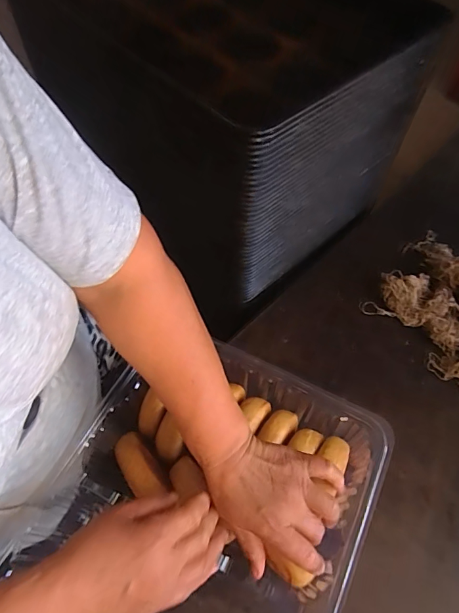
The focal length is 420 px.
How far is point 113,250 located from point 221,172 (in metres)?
0.222

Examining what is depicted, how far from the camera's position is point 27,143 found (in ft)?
0.767

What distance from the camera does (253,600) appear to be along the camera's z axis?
0.481 metres

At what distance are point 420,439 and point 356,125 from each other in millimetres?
433

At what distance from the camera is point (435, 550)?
19.99 inches

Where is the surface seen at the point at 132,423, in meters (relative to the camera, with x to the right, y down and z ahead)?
(-0.119, 0.145, 0.534)

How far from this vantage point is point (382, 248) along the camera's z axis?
73.6cm

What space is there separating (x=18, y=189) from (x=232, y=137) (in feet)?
0.831

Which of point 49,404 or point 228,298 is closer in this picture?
point 49,404

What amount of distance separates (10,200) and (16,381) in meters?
0.109

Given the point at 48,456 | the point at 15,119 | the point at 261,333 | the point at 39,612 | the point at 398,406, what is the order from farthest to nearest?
the point at 261,333 > the point at 398,406 > the point at 48,456 > the point at 39,612 > the point at 15,119

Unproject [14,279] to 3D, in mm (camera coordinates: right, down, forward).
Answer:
(-123, -16, 251)

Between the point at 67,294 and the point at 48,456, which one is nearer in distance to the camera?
the point at 67,294

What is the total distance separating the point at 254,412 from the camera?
1.611ft

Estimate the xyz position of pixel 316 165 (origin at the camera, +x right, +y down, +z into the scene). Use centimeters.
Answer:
(11.7, -18.7, 54.4)

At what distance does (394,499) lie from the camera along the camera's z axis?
0.532 m

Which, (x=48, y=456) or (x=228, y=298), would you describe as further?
(x=228, y=298)

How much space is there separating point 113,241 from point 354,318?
1.536 ft

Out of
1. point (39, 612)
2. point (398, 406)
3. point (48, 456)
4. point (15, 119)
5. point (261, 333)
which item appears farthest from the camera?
point (261, 333)

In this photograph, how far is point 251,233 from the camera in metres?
0.561

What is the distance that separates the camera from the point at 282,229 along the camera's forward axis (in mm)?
603

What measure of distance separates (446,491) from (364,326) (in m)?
0.252

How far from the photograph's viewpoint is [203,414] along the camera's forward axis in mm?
376
